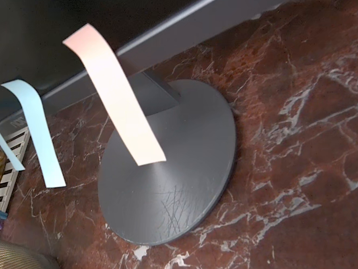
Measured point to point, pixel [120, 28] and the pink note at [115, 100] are 1.4 inches apart.
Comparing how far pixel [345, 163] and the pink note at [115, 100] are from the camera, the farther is pixel [345, 163].
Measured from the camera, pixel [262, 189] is 10.2 inches away.
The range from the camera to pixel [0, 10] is 4.3 inches.
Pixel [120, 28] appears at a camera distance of 4.6 inches.
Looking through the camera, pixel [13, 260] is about 11.6 inches away.
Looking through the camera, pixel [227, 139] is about 11.2 inches away.
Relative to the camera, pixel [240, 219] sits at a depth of 10.1 inches.
